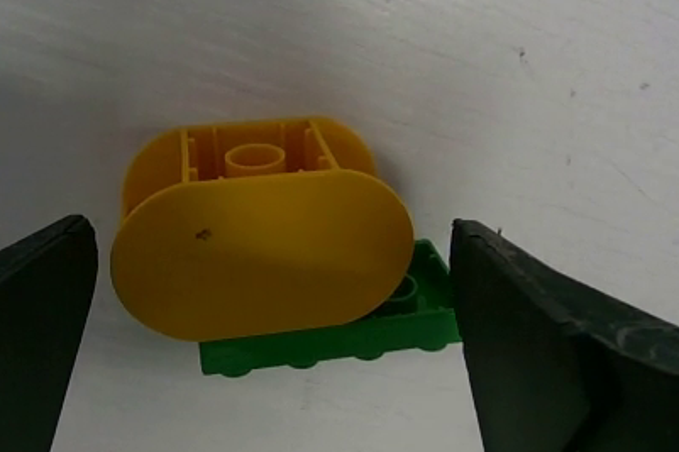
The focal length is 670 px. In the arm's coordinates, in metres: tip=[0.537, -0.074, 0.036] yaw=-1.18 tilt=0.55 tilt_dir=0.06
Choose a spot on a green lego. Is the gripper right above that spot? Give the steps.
Green lego: pixel (414, 320)
Where the gripper would land: (269, 233)
Error right in the picture ≈ 0.031 m
Error up in the picture ≈ -0.019 m
Picture right, in the arm's axes = (cos(yaw), sin(yaw)) = (cos(-1.18), sin(-1.18)) = (0.381, -0.925)
Picture up, in the arm's axes = (-sin(yaw), cos(yaw)) = (0.925, 0.381)
Move = error right × picture right + error up × picture up = 0.031 × (0.381, -0.925) + (-0.019) × (0.925, 0.381) = (-0.006, -0.036) m
Goal = tip + move = (0.537, -0.074) + (-0.006, -0.036) = (0.531, -0.110) m
Distance to move = √((-0.006)² + (-0.036)²) = 0.036 m
Lined up (within 0.02 m)? 0.036 ≥ 0.02, so no
